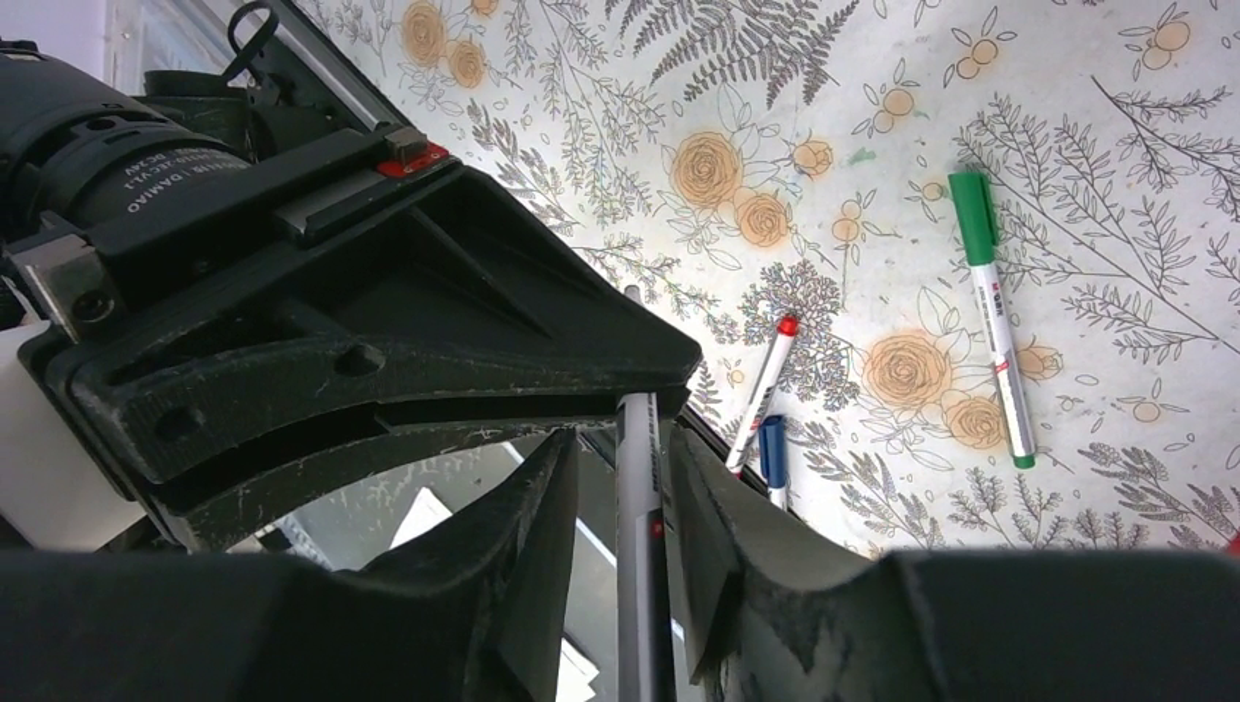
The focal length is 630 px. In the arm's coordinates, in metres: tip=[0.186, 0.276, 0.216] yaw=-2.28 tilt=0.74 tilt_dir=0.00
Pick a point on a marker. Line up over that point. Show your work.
Marker: at (970, 190)
Where the gripper would land: (838, 273)
Offset right in the image: about 0.054 m
Offset up in the image: about 0.043 m
Image right, in the arm's axes = (cos(yaw), sin(yaw)) = (cos(-2.28), sin(-2.28)) = (-0.651, -0.759)
Image up, in the arm's axes = (-sin(yaw), cos(yaw)) = (0.759, -0.651)
Move = offset right * image right + offset up * image up = 0.054 * (-0.651, -0.759) + 0.043 * (0.759, -0.651) = (-0.003, -0.069) m
Goal = tip + move = (0.186, 0.276) + (-0.003, -0.069) = (0.183, 0.207) m
Length of the move = sqrt((-0.003)^2 + (-0.069)^2) = 0.069 m
Lined up before the move (within 0.02 m)? 0.069 >= 0.02, so no
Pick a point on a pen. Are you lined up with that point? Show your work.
Pen: at (772, 454)
Where the gripper would land: (838, 273)
Offset right in the image: about -0.024 m
Offset up in the image: about -0.105 m
Image right, in the arm's axes = (cos(yaw), sin(yaw)) = (cos(-2.28), sin(-2.28)) = (-0.651, -0.759)
Image up, in the arm's axes = (-sin(yaw), cos(yaw)) = (0.759, -0.651)
Move = offset right * image right + offset up * image up = -0.024 * (-0.651, -0.759) + (-0.105) * (0.759, -0.651) = (-0.064, 0.087) m
Goal = tip + move = (0.186, 0.276) + (-0.064, 0.087) = (0.122, 0.363) m
Length of the move = sqrt((-0.064)^2 + 0.087^2) = 0.108 m
Lined up (within 0.02 m)? 0.108 >= 0.02, so no
